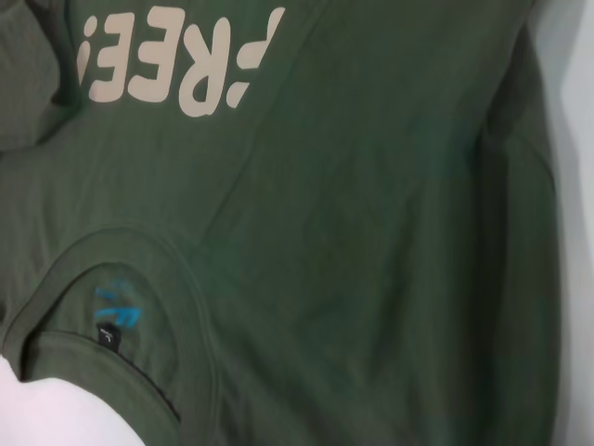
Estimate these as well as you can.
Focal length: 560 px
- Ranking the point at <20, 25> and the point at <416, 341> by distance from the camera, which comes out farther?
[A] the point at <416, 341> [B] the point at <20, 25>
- [B]
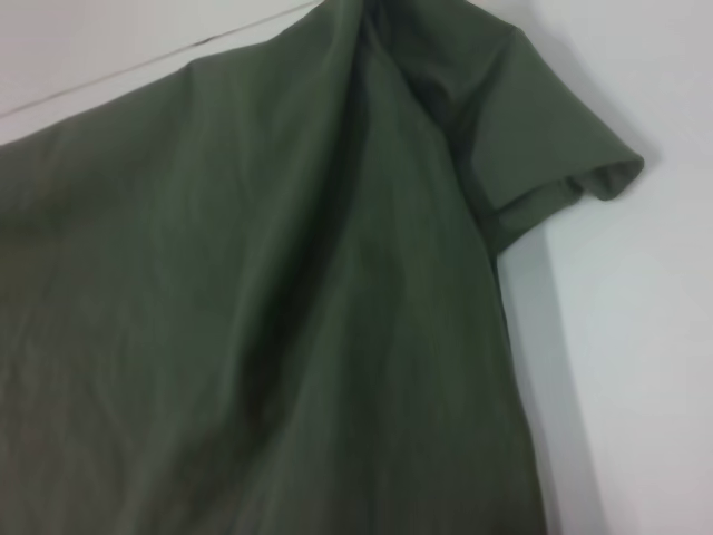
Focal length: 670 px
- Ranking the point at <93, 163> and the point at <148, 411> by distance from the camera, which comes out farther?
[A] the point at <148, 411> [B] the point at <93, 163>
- [B]
